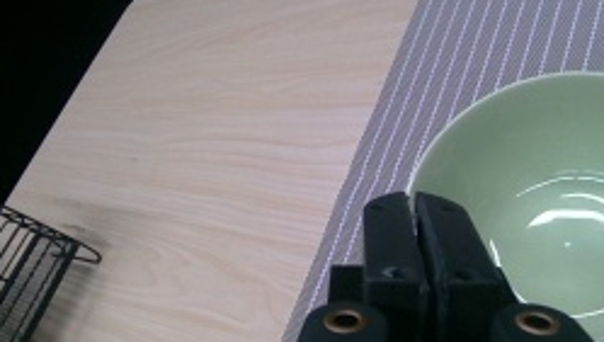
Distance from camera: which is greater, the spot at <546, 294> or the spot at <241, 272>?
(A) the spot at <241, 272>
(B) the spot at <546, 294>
(A) the spot at <241, 272>
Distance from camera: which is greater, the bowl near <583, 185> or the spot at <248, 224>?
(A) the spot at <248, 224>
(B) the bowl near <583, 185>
(A) the spot at <248, 224>
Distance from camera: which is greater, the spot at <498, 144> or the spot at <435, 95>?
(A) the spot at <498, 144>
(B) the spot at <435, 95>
(B) the spot at <435, 95>
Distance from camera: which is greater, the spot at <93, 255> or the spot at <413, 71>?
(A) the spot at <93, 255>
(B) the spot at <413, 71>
(A) the spot at <93, 255>
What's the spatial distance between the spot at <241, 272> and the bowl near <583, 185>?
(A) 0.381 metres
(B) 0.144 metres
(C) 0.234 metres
(C) 0.234 metres
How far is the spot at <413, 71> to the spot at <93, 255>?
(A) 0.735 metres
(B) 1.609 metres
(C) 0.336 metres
(C) 0.336 metres
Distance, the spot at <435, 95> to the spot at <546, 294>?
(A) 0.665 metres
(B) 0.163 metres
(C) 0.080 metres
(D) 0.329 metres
(B) 0.163 metres
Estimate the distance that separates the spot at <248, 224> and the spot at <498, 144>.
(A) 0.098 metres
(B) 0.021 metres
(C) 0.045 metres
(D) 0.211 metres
(D) 0.211 metres
